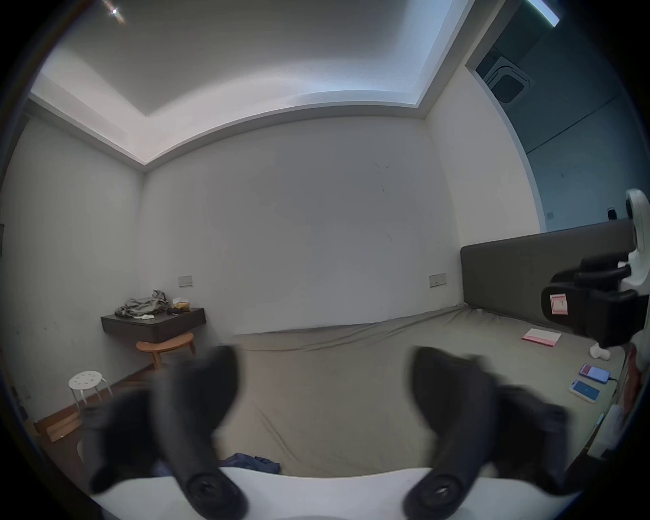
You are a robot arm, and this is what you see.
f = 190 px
> What is the distance between the camera and the surface at (396, 425), in m? Answer in JSON.
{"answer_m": 0.40}
> What is the distance between the camera and the surface at (458, 132), in m? Answer in JSON.
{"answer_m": 1.11}
> What is the distance between the camera and the surface at (316, 294), in m? Answer in JSON.
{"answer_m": 1.45}
> What is the distance between the camera and the surface at (273, 407), in m? Answer in JSON.
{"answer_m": 0.55}
> What is the distance between the camera and the surface at (319, 212), in m? Answer in JSON.
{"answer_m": 1.47}
> What is the distance between the camera and the surface at (168, 161), in m? Answer in JSON.
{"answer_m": 1.50}
> At what distance from the camera does the surface at (218, 215) appear, in m? Answer in JSON.
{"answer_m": 1.47}
